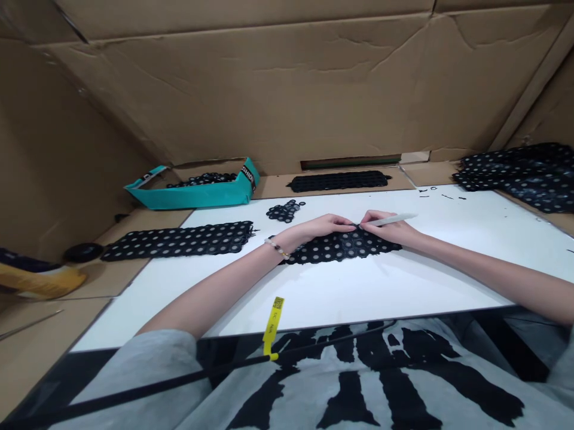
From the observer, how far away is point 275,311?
0.545 ft

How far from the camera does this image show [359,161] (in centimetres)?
65.6

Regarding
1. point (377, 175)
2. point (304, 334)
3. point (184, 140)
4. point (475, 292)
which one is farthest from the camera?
point (184, 140)

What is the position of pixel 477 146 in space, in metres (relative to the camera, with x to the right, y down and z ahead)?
(0.655, -0.322, 0.538)

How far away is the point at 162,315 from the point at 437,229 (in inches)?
19.72

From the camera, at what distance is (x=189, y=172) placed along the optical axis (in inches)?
28.57

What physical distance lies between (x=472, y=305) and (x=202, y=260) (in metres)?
0.495

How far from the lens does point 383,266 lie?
1.058 feet

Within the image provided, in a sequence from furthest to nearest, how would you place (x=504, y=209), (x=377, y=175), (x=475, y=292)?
(x=377, y=175) > (x=504, y=209) > (x=475, y=292)

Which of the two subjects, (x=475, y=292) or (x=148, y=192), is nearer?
(x=475, y=292)

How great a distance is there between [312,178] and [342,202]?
0.561ft

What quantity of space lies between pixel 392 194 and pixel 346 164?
0.257 m

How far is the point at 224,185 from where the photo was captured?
52.7cm

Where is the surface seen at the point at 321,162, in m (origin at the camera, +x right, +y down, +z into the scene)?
(0.121, -0.250, 0.676)

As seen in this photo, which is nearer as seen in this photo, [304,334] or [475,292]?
[475,292]

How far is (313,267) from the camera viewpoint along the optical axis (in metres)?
0.361

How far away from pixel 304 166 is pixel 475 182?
0.544 m

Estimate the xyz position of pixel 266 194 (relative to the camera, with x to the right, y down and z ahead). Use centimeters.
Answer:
(-5.8, -8.5, 62.4)

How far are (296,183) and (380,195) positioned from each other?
0.263 meters

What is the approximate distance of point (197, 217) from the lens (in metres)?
0.585

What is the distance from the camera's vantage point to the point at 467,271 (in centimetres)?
25.6

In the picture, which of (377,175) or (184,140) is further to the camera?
(184,140)

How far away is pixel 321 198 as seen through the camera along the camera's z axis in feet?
1.814
